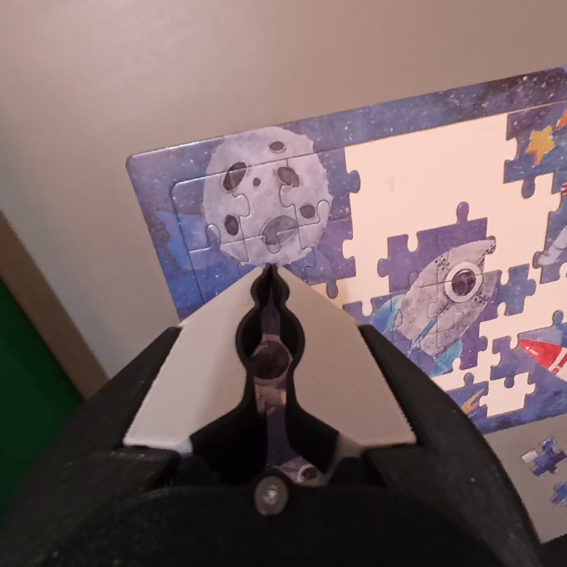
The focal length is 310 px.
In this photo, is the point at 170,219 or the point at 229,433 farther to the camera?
the point at 170,219

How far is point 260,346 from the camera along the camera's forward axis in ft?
0.56

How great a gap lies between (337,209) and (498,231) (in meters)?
0.09

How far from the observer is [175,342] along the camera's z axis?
0.09 m

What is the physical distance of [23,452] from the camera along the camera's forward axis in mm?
112

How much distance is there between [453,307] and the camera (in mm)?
180

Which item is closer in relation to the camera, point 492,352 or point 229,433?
point 229,433

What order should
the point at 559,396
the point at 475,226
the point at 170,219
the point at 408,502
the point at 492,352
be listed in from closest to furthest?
the point at 408,502
the point at 170,219
the point at 475,226
the point at 492,352
the point at 559,396

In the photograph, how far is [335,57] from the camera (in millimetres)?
133

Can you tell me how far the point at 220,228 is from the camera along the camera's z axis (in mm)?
147

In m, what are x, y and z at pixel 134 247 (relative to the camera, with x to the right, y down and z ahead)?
(-0.071, -0.017, 0.143)

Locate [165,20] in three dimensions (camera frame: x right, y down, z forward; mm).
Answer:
(-46, -100, 120)

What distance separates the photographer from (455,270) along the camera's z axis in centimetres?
17.3

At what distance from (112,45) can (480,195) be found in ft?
0.58

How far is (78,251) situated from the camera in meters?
0.14

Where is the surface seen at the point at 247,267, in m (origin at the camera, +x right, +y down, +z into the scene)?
(-0.019, -0.008, 0.155)

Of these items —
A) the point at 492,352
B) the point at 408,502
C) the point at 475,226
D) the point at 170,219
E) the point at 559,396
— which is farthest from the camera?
the point at 559,396

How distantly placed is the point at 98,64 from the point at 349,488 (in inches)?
6.37

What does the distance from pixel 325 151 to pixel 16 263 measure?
0.491ft

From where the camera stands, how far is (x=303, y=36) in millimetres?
129

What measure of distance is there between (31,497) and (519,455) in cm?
29.8

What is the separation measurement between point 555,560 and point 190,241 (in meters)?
0.40
